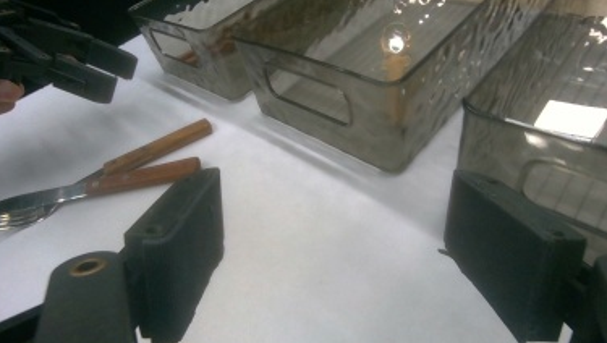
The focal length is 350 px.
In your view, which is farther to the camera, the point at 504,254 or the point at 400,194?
the point at 400,194

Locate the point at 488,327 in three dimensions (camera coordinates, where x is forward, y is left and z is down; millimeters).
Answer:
(170, -89, 76)

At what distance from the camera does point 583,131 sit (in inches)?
9.14

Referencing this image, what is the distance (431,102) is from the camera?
228 millimetres

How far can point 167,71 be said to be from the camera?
16.14 inches

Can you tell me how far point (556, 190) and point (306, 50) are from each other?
0.236m

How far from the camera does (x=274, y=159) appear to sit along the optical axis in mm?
280

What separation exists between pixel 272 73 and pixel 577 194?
0.208 m

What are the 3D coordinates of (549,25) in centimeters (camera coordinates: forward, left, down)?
(22.7, -16.0, -9.5)

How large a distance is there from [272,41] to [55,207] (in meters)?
0.233

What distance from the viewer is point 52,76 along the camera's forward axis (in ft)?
0.835

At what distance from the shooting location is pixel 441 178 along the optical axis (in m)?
0.234

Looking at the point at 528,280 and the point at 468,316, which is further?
the point at 468,316

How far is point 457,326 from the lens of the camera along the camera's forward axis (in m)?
0.174

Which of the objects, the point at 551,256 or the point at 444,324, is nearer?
the point at 551,256

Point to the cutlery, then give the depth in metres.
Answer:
[141, 173], 0.285 metres

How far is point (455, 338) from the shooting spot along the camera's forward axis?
170 mm

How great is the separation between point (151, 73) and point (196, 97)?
0.104 metres
